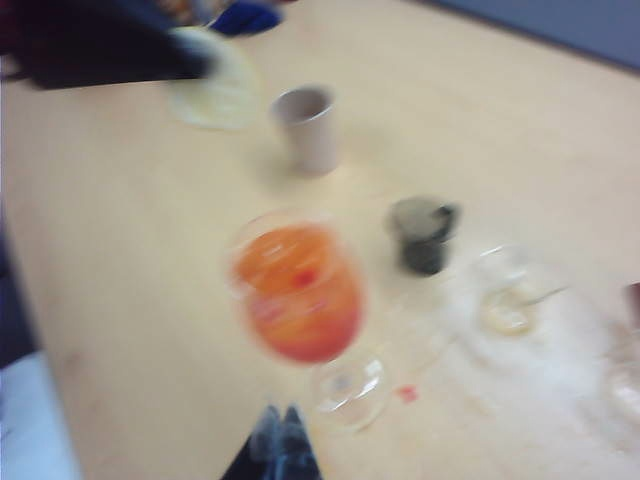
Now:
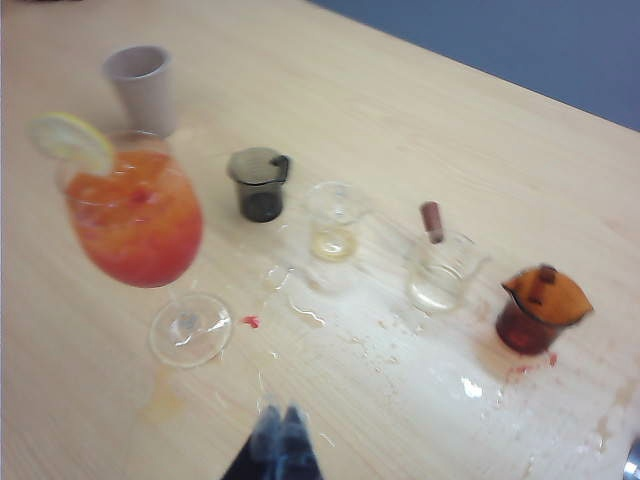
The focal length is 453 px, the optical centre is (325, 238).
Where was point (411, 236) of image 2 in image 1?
[610, 319]
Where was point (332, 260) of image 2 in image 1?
[506, 335]
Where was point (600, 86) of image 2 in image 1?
out of view
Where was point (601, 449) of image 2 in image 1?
out of view
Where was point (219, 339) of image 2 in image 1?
[372, 407]
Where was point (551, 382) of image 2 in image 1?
out of view
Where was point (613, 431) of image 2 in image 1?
out of view
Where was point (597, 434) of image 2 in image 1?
out of view
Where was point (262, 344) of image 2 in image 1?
[418, 426]
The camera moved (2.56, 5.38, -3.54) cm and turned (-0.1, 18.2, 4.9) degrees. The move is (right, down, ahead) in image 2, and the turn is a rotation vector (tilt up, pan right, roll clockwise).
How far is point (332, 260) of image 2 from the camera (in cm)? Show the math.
Match in image 1: (506, 335)
Lens distortion: small
With the camera's turn undone = (506, 335) rotated by (0.1, -18.2, -4.9) degrees = (360, 318)
Shift in y = 318 - 260 = 58 px
Pixels from centre = 318 - 238 = 80 px
Depth = (focal length * move down - pixels from centre * move ahead) / shift = (453 * 5.38 - 80 * (-3.54)) / 58 = (2437.14 - (-283.2)) / 58 = 2720.34 / 58 = 46.9 cm
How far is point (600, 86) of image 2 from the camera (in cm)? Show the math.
Match in image 1: out of view, so can't triangulate
Depth ≈ 61.2 cm
